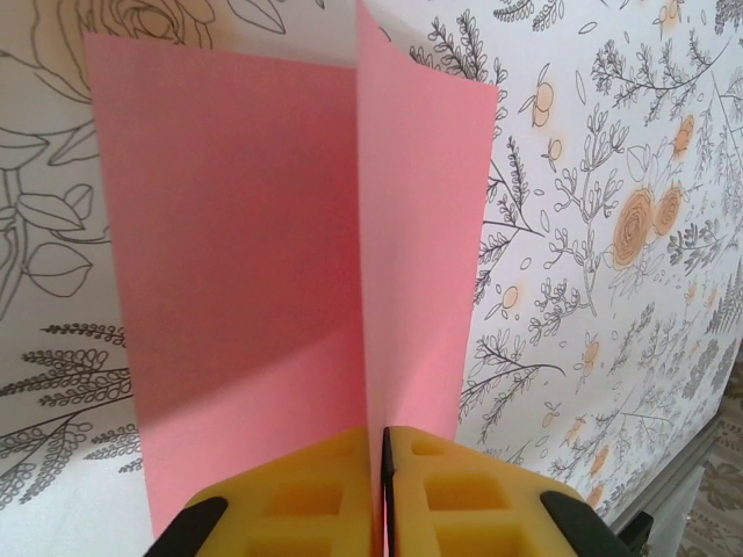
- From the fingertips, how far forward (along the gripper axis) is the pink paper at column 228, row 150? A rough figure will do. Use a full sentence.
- Moving straight along its axis, the tool tip reaches the level of the pink paper at column 228, row 150 after 2 centimeters.
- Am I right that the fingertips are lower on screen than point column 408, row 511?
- No.
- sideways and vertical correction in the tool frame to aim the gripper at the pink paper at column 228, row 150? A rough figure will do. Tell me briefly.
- It's 3 centimeters to the left and 6 centimeters up.
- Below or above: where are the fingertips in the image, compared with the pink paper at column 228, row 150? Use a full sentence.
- In the image, the fingertips are below the pink paper at column 228, row 150.
